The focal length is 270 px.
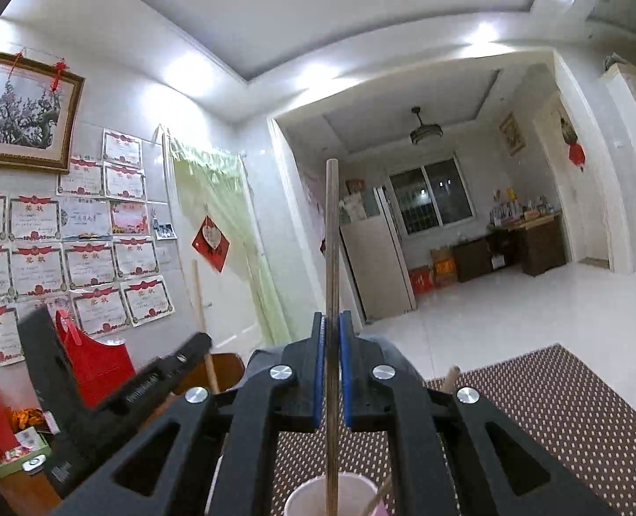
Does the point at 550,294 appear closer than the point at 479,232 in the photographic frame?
Yes

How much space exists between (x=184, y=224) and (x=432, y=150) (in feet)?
13.807

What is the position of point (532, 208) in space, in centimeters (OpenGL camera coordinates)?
(302.4, 68.3, -295.0)

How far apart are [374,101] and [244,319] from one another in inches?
106.78

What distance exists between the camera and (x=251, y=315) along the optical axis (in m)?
2.032

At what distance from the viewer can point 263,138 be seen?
2.245 m

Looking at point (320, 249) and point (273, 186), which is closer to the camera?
point (273, 186)

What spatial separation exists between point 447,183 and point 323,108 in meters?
2.881

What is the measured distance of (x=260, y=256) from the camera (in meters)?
2.211

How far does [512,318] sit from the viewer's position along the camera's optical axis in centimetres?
192.6

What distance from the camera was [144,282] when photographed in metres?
1.091

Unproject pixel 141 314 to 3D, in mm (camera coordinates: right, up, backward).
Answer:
(-795, -258, -1027)

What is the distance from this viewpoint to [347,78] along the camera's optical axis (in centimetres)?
197.6

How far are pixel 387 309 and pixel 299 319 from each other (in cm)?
162.3

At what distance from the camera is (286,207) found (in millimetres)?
2231

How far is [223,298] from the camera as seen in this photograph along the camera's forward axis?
1.778 meters

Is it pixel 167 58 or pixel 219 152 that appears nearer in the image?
pixel 167 58
